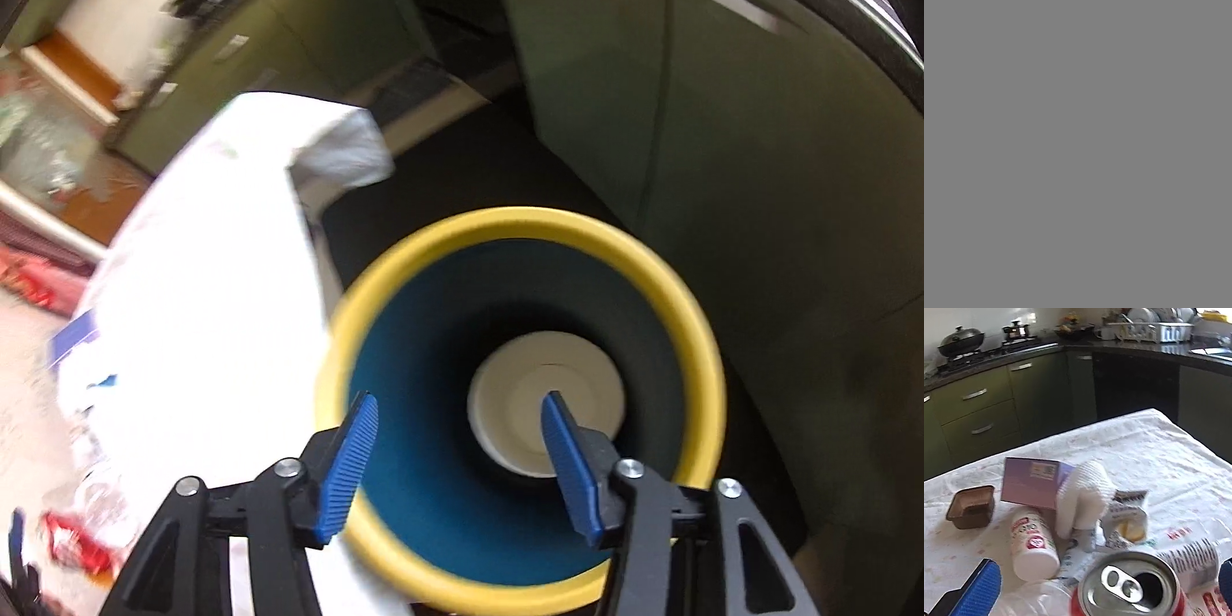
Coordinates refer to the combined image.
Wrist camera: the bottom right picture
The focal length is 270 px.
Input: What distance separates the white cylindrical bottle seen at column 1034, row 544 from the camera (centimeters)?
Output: 25.0 centimetres.
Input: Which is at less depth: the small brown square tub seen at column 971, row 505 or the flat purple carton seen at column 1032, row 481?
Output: The flat purple carton.
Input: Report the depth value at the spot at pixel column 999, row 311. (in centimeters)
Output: 172.3 centimetres.
